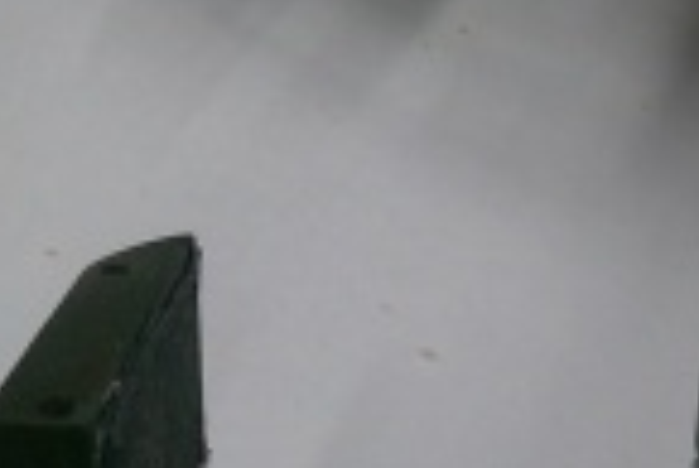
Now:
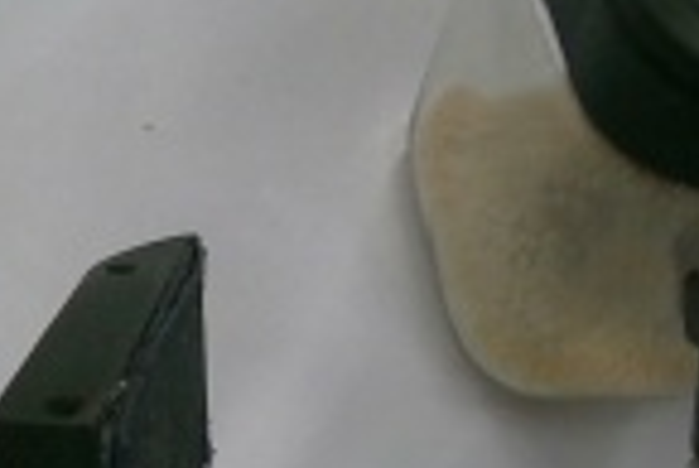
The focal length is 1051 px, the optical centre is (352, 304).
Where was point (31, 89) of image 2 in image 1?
out of view
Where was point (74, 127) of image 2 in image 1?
out of view
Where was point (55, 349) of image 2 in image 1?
on the gripper
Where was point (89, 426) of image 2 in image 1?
on the gripper
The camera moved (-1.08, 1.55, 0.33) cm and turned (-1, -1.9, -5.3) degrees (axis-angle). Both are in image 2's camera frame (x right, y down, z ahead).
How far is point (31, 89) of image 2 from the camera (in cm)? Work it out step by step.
Same point in image 1: out of view, so can't triangulate
Depth by eye ≈ 20.2 cm
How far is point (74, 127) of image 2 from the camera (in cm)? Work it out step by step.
Same point in image 1: out of view, so can't triangulate
Depth by eye ≈ 20.1 cm
